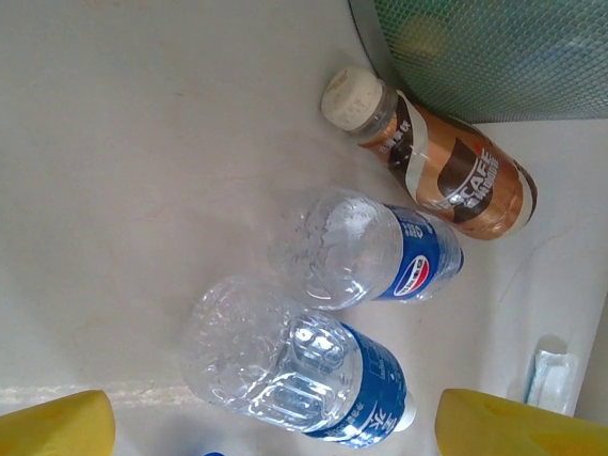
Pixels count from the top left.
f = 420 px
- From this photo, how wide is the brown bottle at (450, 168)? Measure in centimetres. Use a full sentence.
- The brown bottle at (450, 168) is roughly 4.7 centimeters across.
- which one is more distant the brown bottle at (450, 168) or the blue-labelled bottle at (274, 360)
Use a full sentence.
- In terms of distance to the camera, between the brown bottle at (450, 168) and the blue-labelled bottle at (274, 360) the larger belongs to the brown bottle.
